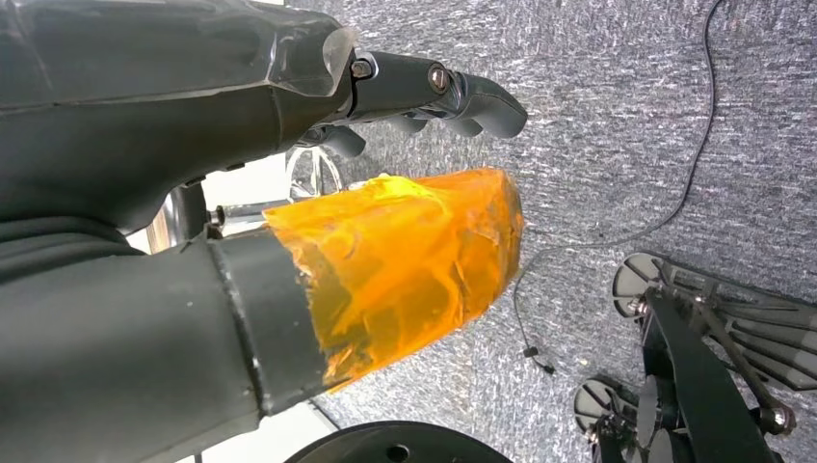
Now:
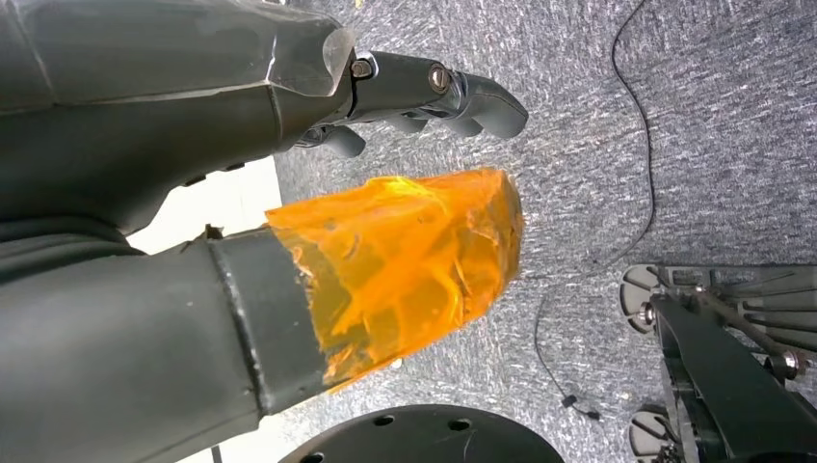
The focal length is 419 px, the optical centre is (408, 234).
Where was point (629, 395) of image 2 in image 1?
[588, 363]
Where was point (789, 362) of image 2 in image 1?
[778, 419]
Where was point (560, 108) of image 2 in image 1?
[624, 62]
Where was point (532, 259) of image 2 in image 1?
[537, 213]
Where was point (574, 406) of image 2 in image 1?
[534, 357]
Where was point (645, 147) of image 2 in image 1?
[701, 135]
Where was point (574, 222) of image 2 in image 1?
[594, 190]
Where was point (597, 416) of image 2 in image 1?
[552, 371]
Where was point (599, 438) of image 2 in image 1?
[546, 388]
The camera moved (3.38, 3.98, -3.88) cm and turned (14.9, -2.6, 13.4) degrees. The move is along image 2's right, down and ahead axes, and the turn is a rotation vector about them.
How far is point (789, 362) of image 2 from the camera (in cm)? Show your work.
Match in image 1: (778, 419)
Lens distortion: small
Without the rotation = (778, 419) rotated by (-14.9, 2.6, -13.4) degrees = (924, 462)
Disparity in x = 924 - 789 = 135 px
Pixels from centre = 924 - 408 = 516 px
Depth = (focal length · move right - pixels from centre · move ahead) / disparity = (419 · 3.38 - 516 · (-3.88)) / 135 = (1416.22 - (-2002.08)) / 135 = 3418.3 / 135 = 25.3 cm
